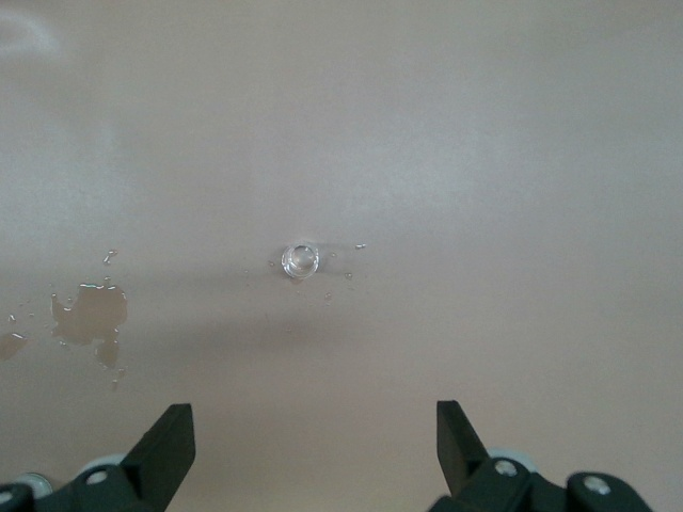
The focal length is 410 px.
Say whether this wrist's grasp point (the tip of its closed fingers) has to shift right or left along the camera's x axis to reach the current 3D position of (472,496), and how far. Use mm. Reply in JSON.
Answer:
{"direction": "right", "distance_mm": 41}

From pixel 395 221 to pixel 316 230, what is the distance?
0.122 meters

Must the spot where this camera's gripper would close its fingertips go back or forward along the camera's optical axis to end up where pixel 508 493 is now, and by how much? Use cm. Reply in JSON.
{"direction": "back", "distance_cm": 6.9}

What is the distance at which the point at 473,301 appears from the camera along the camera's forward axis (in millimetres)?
648

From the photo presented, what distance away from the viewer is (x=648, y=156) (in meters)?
0.625

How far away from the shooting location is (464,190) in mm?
629

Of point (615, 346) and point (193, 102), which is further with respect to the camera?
point (615, 346)

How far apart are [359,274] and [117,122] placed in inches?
16.96

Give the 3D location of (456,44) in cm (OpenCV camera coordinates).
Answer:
(16.6, -31.6, 60.7)

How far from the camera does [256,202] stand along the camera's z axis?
63.0 cm

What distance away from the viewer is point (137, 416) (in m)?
0.664

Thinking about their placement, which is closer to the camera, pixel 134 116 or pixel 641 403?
pixel 134 116

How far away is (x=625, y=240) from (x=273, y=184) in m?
0.553

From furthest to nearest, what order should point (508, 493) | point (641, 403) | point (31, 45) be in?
point (641, 403) > point (31, 45) > point (508, 493)

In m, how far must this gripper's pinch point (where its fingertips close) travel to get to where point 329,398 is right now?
0.527

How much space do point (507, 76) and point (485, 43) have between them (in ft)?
0.193

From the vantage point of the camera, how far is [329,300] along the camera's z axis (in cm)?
64.6

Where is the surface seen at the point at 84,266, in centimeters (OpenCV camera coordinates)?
(-40.4, 1.3, 63.8)

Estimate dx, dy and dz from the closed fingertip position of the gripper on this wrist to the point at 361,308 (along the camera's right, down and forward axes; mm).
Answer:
(38, 20, 484)

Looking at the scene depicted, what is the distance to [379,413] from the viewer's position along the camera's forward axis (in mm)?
666

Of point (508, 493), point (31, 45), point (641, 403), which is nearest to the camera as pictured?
point (508, 493)

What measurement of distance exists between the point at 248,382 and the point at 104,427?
0.818 ft

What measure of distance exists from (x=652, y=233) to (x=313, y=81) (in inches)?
22.54

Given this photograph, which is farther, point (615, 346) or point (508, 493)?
point (615, 346)

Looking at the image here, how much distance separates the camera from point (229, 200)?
629 mm

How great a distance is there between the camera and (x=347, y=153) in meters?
0.623

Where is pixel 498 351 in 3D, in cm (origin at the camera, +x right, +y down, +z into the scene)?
(24.7, 15.0, 65.6)
